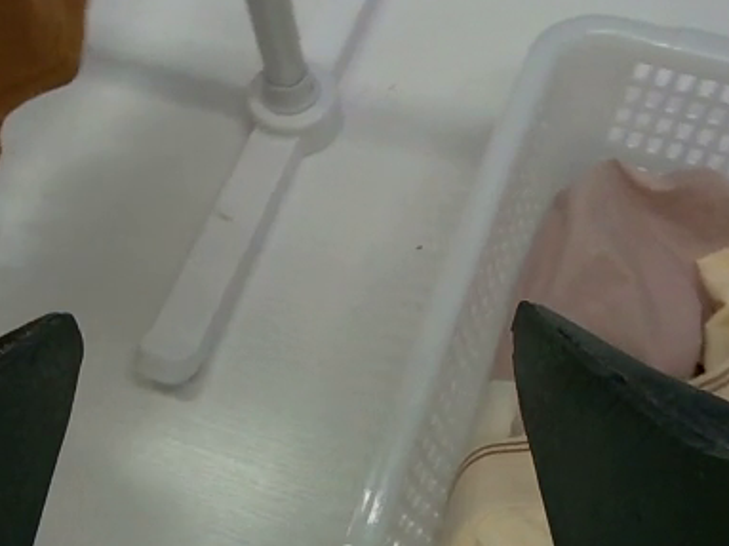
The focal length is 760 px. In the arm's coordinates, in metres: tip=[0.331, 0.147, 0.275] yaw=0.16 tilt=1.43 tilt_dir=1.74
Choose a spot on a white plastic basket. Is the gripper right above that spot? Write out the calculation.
White plastic basket: pixel (469, 280)
Spot straight below the gripper: (357, 540)
Offset right in the picture ≈ 0.053 m
Offset up in the picture ≈ 0.081 m
Picture right, in the arm's axes = (cos(yaw), sin(yaw)) = (cos(0.16), sin(0.16)) = (0.987, 0.159)
Picture up, in the arm's axes = (-sin(yaw), cos(yaw)) = (-0.159, 0.987)
Move = offset right × picture right + offset up × picture up = 0.053 × (0.987, 0.159) + 0.081 × (-0.159, 0.987) = (0.039, 0.088) m
New position = tip + move = (0.331, 0.147) + (0.039, 0.088) = (0.370, 0.235) m
Length of the move = √(0.039² + 0.088²) = 0.096 m
Lined up (within 0.02 m)? 0.096 ≥ 0.02, so no
